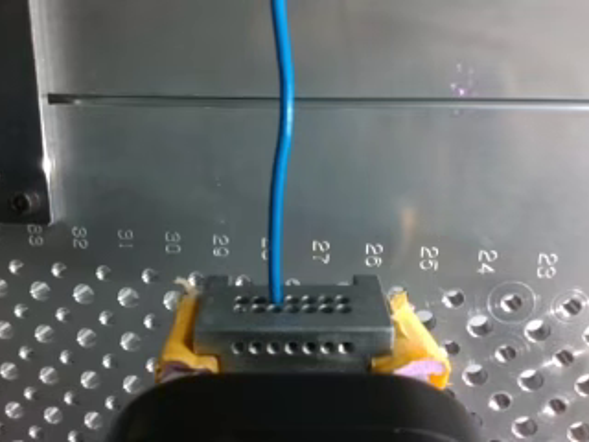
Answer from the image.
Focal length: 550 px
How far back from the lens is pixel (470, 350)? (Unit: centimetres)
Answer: 21.0 centimetres.
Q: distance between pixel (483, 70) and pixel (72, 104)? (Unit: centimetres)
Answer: 15.1 centimetres.
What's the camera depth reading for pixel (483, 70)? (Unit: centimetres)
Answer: 18.8 centimetres.
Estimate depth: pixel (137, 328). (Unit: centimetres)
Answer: 23.2 centimetres.
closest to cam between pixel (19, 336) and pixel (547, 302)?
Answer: Pixel (547, 302).
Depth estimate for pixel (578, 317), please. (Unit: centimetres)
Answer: 20.1 centimetres.
